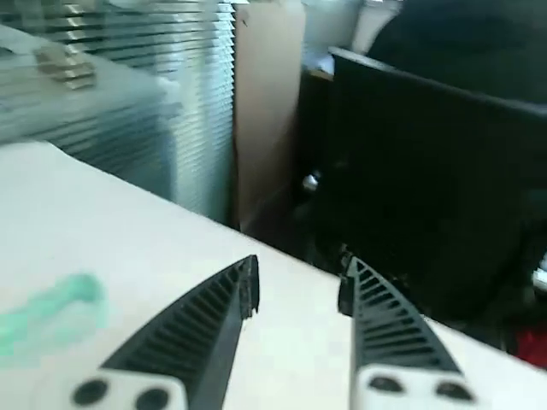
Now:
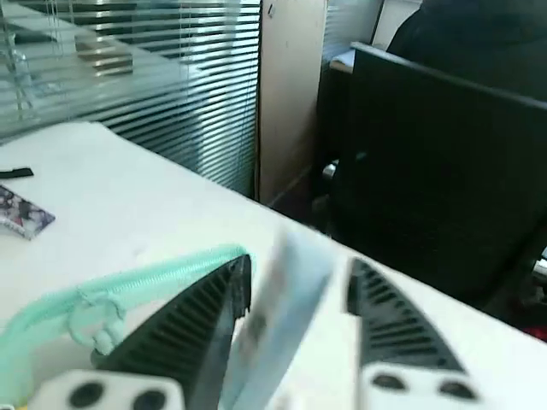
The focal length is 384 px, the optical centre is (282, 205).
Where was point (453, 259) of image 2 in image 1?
[446, 276]
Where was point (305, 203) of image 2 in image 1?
[288, 215]
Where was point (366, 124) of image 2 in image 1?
[348, 135]
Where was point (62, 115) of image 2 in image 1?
[14, 135]
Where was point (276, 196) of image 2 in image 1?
[257, 210]
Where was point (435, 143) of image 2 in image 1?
[422, 153]
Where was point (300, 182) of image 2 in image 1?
[282, 194]
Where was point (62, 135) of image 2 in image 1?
[12, 157]
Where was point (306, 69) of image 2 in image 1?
[284, 77]
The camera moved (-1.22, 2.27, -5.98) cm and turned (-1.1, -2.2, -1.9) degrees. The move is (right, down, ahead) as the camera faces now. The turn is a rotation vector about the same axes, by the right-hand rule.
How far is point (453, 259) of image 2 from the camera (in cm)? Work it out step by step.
In image 1: (446, 276)
Lens distortion: small
With the camera's turn undone = (446, 276) rotated by (1.1, 2.2, 1.9) degrees = (461, 275)
Parallax in y = 275 − 259 = 16 px
Pixels from centre = 275 − 205 = 70 px
Depth = (focal length × move down − pixels from centre × move ahead) / parallax = (384 × 2.27 − 70 × (-5.98)) / 16 = (871.68 − (-418.6)) / 16 = 1290.28 / 16 = 80.6 cm
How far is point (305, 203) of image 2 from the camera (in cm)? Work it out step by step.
In image 1: (288, 215)
Lens distortion: small
With the camera's turn undone = (288, 215) rotated by (1.1, 2.2, 1.9) degrees = (303, 208)
Parallax in y = 208 − 203 = 5 px, too small to triangulate
Depth ≈ 163.3 cm
